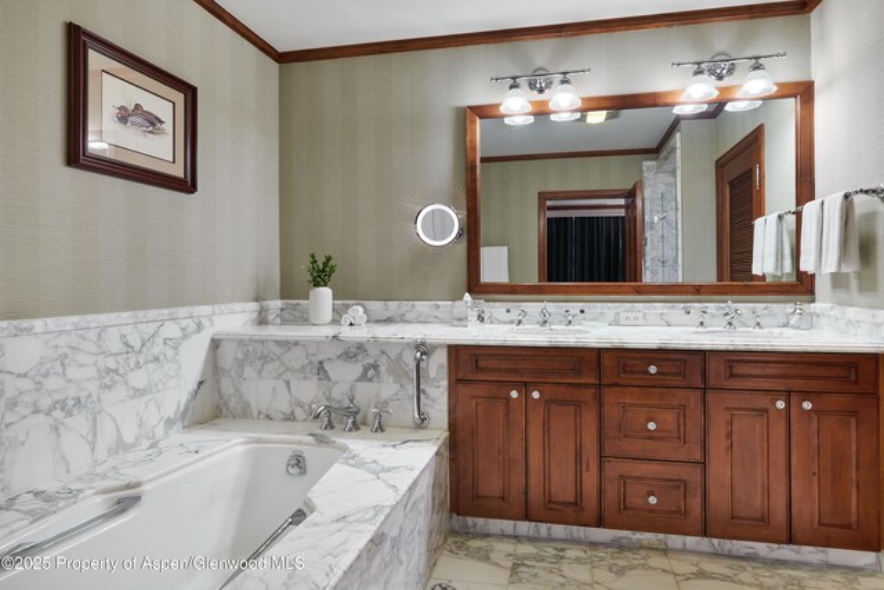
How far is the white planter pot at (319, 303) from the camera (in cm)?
280.5
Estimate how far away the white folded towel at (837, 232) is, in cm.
211.7
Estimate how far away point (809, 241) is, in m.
2.29
